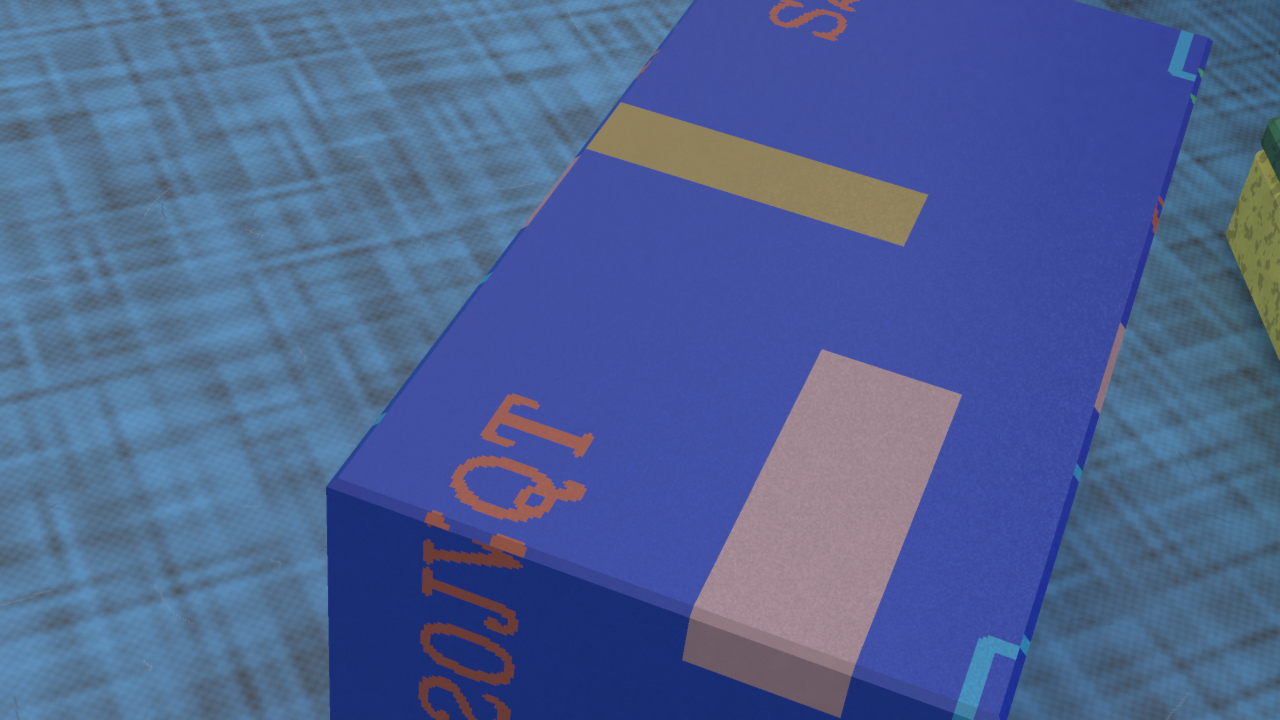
Operator: Can you tell how far point (1032, 511) is from the camera?
Robot: It's roughly 18.5 cm from the lens.
Operator: please estimate depth for point (1022, 237)
Robot: About 21.9 cm from the camera.
Operator: Check whether the distance from the camera to point (235, 259) is below 53 cm. Reply YES or NO.
Robot: YES
Operator: For this photo, is point (453, 461) or point (101, 499) closer to the camera?
Robot: Going with point (453, 461).
Operator: How much distance separates the camera from point (1111, 122)?
Robot: Approximately 23.9 cm.
Operator: What's the distance to point (412, 511) from the camera position?
Robot: Roughly 17.7 cm.
